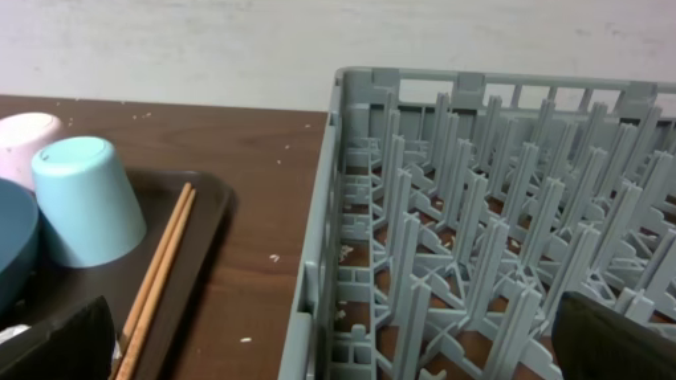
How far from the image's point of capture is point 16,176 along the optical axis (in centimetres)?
34.3

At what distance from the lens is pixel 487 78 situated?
45.6 centimetres

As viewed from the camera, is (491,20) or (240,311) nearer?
(240,311)

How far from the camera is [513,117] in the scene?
17.61 inches

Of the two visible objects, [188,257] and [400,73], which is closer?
[188,257]

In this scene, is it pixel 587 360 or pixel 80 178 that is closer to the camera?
pixel 587 360

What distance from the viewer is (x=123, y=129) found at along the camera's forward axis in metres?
0.54

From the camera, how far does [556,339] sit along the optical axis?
8.8 cm

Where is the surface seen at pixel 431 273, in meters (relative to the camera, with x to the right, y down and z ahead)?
(0.070, 0.062, 0.324)

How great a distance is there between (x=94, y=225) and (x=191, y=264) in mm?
76

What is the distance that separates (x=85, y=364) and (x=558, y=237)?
0.35 m

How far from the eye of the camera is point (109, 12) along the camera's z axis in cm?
55.3

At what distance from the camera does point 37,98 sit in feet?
2.03

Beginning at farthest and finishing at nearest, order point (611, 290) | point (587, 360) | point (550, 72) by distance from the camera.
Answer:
point (550, 72), point (611, 290), point (587, 360)

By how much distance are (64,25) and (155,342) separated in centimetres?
50.2

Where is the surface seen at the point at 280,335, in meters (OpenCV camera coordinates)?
(-0.038, 0.097, 0.290)

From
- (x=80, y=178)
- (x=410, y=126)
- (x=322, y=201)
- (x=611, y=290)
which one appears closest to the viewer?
(x=322, y=201)

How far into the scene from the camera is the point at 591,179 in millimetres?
349

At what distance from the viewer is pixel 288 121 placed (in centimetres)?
57.6

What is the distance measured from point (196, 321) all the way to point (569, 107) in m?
0.45

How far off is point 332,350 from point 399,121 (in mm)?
289

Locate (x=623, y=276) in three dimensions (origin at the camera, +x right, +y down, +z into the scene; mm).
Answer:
(220, 66, 332)

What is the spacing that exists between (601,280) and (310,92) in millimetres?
412
